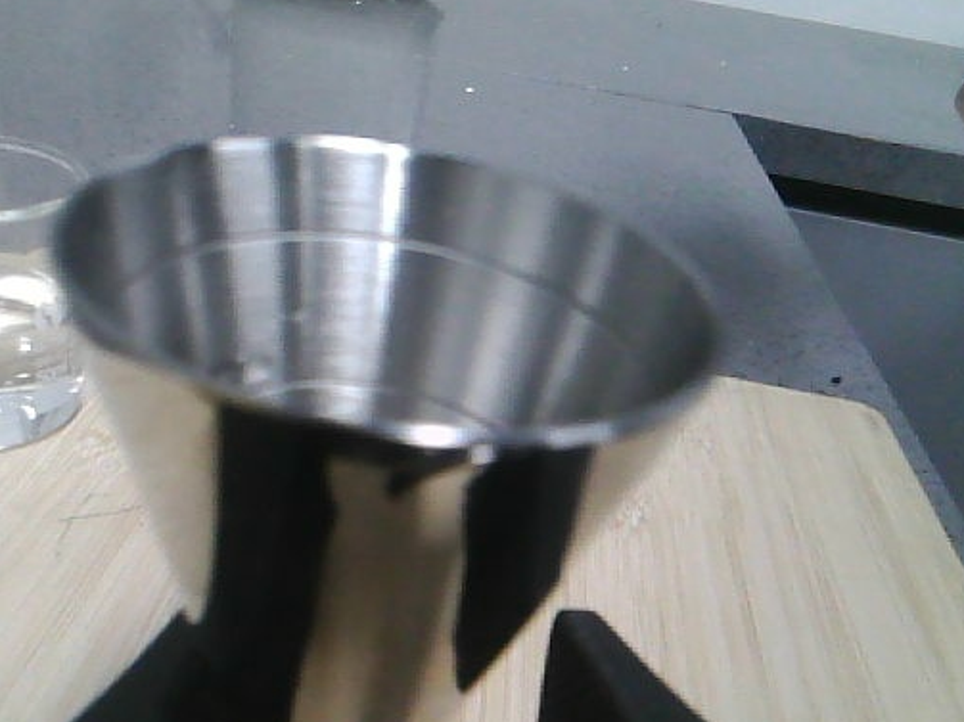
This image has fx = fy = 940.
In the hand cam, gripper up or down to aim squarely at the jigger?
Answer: up
